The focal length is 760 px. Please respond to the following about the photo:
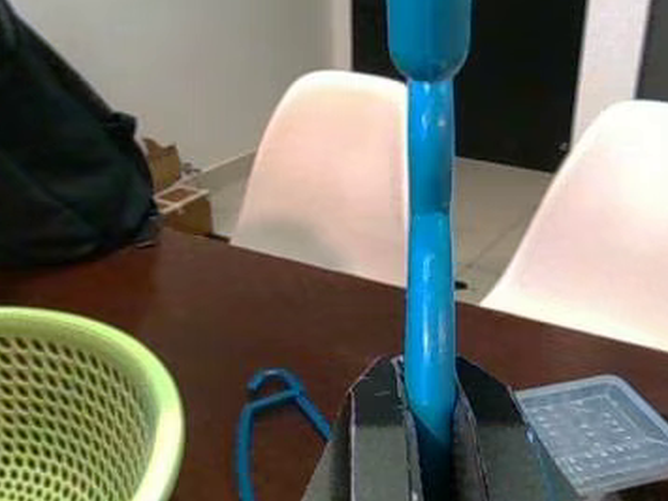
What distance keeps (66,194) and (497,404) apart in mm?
743

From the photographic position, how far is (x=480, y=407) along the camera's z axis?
87 mm

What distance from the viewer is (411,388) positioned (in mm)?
91

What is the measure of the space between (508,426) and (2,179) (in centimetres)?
73.2

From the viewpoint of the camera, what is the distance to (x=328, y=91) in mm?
1147

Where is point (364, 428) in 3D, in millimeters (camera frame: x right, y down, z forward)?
(3, 20, 83)

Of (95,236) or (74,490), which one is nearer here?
(74,490)

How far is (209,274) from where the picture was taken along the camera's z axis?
0.768 m

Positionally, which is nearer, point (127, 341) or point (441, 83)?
point (441, 83)

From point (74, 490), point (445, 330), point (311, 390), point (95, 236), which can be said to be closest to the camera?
point (445, 330)

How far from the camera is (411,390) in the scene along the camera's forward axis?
0.091 m

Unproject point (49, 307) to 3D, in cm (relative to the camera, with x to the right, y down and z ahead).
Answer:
(-26.1, 5.3, 70.9)

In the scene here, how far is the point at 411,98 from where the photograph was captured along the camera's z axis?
3.85 inches

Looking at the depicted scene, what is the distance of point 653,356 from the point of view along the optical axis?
0.588m

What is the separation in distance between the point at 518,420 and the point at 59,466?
45.3cm

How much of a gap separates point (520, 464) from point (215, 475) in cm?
44.2

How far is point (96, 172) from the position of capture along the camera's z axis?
0.796m

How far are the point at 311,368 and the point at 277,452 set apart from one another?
0.330ft

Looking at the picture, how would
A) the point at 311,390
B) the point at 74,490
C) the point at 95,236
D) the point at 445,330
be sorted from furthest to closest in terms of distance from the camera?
1. the point at 95,236
2. the point at 311,390
3. the point at 74,490
4. the point at 445,330

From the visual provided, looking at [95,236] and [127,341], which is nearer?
[127,341]

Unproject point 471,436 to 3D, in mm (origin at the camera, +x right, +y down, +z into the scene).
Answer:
(15, 20, 82)

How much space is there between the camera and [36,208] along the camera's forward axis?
29.56 inches

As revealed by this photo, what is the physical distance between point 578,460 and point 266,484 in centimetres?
19.2
